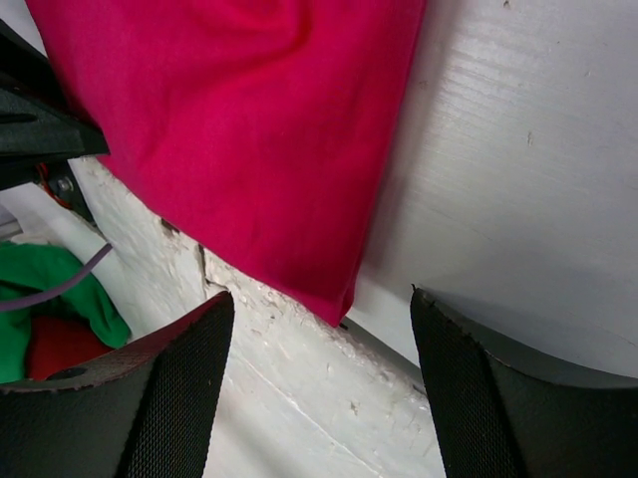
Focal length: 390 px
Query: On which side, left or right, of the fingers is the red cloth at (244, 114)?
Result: Left
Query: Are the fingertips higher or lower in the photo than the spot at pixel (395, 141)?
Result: Lower
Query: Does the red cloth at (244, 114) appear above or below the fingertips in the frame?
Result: Above
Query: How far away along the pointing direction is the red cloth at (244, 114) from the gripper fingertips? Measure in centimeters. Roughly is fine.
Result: 4 centimeters
